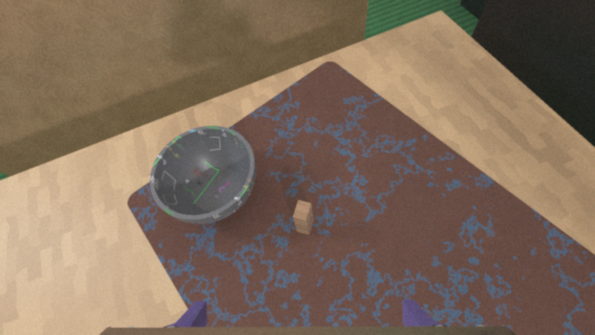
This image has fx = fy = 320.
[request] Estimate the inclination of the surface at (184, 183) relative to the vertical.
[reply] ~43°
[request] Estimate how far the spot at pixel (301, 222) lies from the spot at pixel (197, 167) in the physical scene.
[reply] ~17.5 centimeters
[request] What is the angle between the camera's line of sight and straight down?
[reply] ~29°
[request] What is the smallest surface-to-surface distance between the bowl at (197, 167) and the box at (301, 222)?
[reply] ~5.9 centimeters
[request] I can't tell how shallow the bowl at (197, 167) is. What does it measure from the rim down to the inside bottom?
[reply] ~5.4 centimeters
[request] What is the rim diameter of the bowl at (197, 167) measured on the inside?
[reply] ~11.7 centimeters
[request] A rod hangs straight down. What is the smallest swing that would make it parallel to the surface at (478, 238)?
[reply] ~90°
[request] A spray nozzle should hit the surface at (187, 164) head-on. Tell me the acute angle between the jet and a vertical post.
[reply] ~56°
